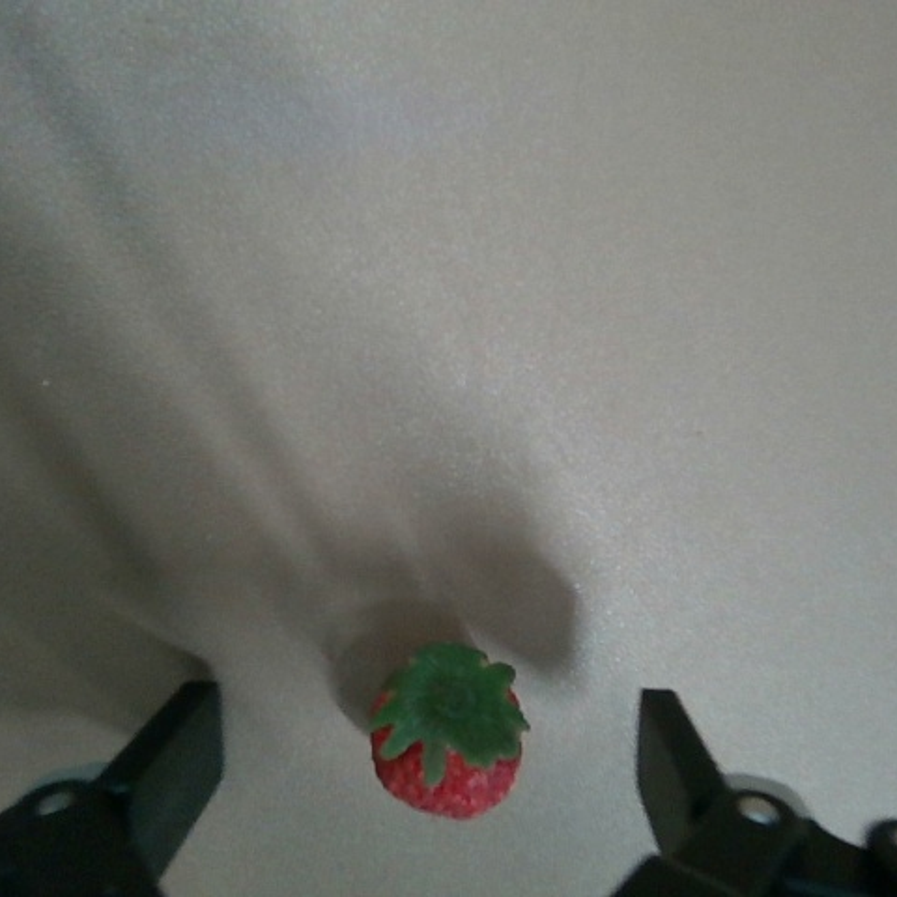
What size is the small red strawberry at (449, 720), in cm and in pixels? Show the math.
True size ≈ 3.1 cm
Edge pixels: (428, 812), (467, 646)
Apparent size = √((467 − 428)² + (812 − 646)²) = 171 px
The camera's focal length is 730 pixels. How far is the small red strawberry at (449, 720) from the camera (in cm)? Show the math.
Depth = focal length × true size / apparent size = 730 × 3.1 / 171 = 13.2 cm
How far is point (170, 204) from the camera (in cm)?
12.6
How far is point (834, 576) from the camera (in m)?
0.176
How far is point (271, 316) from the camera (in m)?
0.133
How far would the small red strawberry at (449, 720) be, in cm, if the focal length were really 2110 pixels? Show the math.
Depth = focal length × true size / apparent size = 2110 × 3.1 / 171 = 38.3 cm
